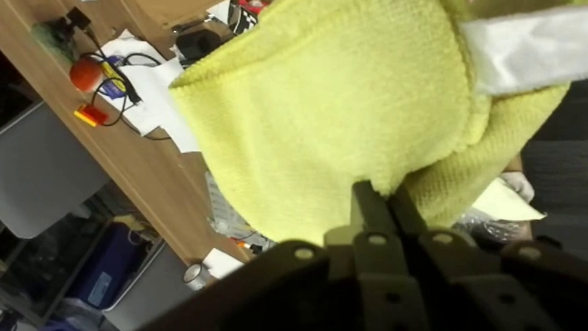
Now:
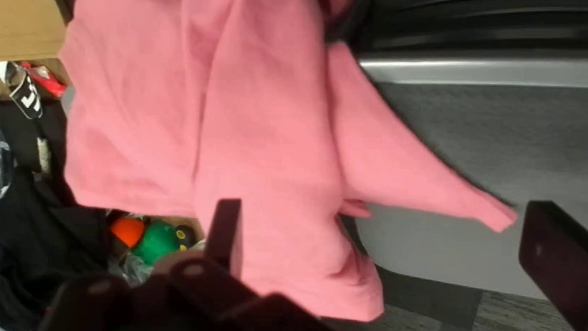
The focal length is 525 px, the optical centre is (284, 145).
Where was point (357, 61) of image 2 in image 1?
out of view
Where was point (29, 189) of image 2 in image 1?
hidden
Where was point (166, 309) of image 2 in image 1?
on the gripper
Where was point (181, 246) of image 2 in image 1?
hidden
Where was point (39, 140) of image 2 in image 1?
hidden
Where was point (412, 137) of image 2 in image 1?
out of view
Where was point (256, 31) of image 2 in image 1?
out of view
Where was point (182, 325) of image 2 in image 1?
on the gripper
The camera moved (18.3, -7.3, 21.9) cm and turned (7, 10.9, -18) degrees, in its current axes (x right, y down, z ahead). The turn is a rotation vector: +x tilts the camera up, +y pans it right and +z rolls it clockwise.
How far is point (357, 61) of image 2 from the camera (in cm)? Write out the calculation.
In image 1: out of view, so can't triangulate
Depth: about 17.8 cm
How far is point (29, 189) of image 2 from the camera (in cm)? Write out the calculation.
In image 1: hidden, so can't triangulate
Depth: about 81.2 cm
